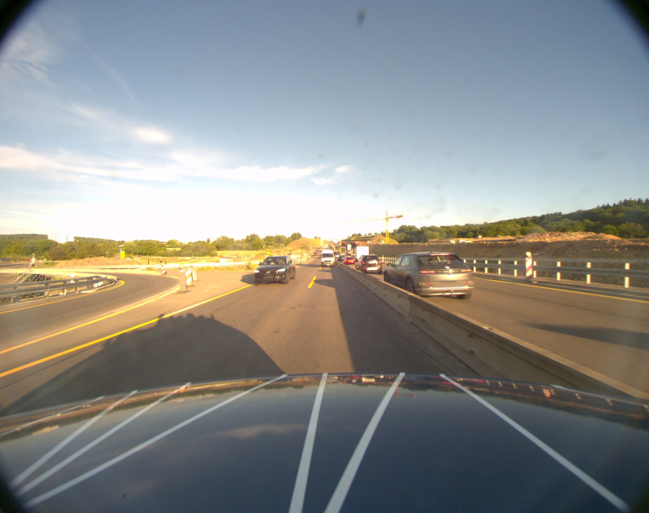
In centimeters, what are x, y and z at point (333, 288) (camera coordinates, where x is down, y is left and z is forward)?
(153, -40, 1180)

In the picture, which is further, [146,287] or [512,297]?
[146,287]

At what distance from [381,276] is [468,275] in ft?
38.4

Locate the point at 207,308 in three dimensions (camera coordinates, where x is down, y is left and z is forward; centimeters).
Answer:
(176, 421, 812)

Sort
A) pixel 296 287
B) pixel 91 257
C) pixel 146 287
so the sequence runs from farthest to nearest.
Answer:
1. pixel 91 257
2. pixel 146 287
3. pixel 296 287

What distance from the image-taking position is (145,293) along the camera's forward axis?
1283 cm

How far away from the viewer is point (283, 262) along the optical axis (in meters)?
15.1

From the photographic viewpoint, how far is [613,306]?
6.46 meters

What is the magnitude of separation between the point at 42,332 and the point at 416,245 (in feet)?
185

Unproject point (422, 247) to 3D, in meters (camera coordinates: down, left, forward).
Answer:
(-2.59, -20.97, 49.48)

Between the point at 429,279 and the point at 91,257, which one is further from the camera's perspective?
the point at 91,257

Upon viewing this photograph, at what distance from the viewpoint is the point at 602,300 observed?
732cm

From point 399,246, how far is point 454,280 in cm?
6257

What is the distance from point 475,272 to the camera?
233 inches

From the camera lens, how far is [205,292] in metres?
12.4

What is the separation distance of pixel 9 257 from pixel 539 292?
129791mm

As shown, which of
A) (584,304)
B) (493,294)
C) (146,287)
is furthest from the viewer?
(146,287)

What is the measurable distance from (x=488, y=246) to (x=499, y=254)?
3633mm

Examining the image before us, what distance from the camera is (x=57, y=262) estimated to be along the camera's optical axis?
7172 centimetres

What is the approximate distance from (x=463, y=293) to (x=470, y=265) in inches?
36.8

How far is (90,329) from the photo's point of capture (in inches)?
240

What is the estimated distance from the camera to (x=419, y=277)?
669cm
